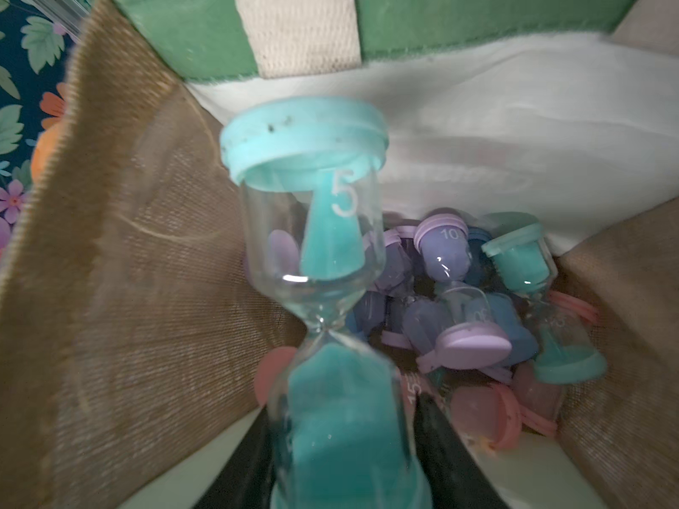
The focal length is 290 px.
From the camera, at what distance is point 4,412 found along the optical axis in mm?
75

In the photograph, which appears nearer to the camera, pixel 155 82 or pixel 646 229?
pixel 155 82

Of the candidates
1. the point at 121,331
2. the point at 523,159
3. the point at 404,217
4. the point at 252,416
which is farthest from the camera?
the point at 404,217

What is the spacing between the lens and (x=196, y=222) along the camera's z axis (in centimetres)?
13.6

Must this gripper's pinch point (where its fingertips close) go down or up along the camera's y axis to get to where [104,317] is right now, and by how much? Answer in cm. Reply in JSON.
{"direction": "up", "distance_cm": 2.9}

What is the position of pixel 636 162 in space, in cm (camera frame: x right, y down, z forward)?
(13.2, -3.8, 12.7)

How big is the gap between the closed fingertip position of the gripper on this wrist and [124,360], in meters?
0.089

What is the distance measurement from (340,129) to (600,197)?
0.554 feet

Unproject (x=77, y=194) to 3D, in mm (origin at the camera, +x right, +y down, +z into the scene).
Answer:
(-81, -17, 86)

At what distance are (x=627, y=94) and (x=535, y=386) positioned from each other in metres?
0.200

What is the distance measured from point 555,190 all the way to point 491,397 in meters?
0.147

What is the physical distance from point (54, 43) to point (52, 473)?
65.0cm

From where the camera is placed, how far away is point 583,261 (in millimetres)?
218

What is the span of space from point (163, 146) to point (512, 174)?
172 millimetres

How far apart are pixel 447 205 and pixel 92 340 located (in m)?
0.213

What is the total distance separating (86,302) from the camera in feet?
0.306

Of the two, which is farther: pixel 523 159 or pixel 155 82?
pixel 523 159

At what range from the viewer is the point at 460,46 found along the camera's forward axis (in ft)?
0.301

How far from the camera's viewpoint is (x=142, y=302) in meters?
0.116

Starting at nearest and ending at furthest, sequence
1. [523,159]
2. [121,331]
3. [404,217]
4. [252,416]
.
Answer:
[121,331] → [523,159] → [252,416] → [404,217]

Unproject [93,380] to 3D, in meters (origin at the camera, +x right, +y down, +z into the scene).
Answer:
(-0.085, 0.040, 0.098)

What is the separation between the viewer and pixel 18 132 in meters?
0.442

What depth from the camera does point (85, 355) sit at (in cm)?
9.5

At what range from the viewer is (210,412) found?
0.167m

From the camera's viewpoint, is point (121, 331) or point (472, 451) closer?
point (121, 331)

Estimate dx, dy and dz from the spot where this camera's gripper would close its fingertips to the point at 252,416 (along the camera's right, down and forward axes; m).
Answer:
(-0.065, 0.057, 0.107)

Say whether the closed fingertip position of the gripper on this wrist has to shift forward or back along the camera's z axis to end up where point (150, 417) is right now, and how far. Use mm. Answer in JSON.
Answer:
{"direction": "forward", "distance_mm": 30}
